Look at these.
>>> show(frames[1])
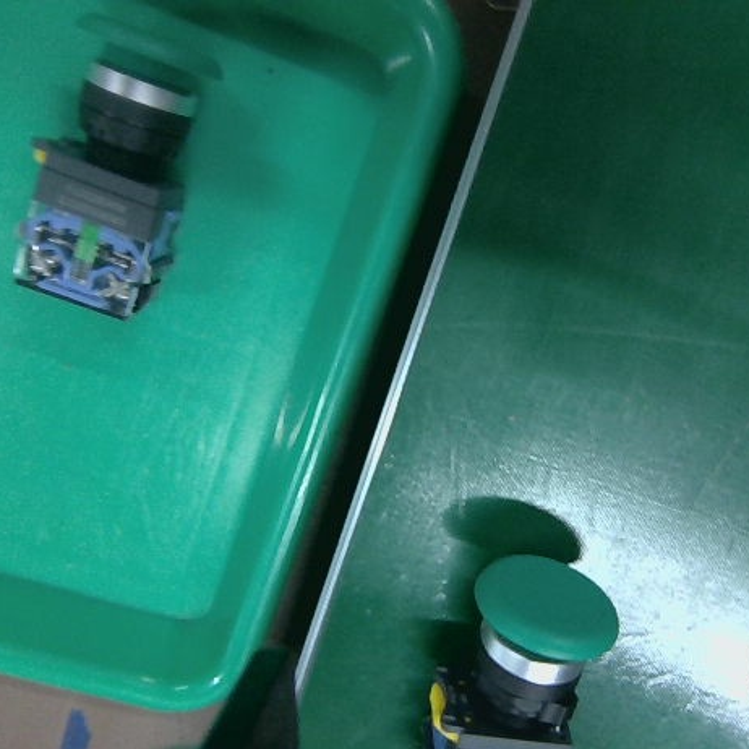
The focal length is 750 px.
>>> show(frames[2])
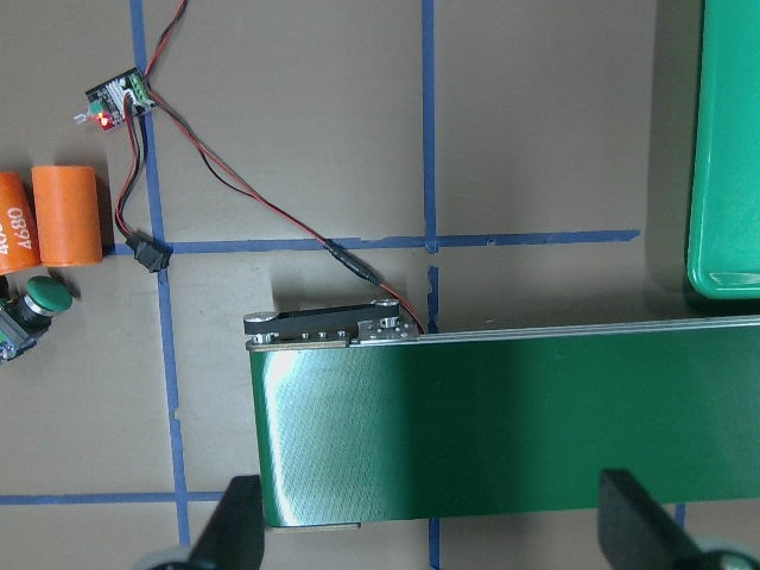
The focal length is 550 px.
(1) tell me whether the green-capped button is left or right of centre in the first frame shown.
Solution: Right
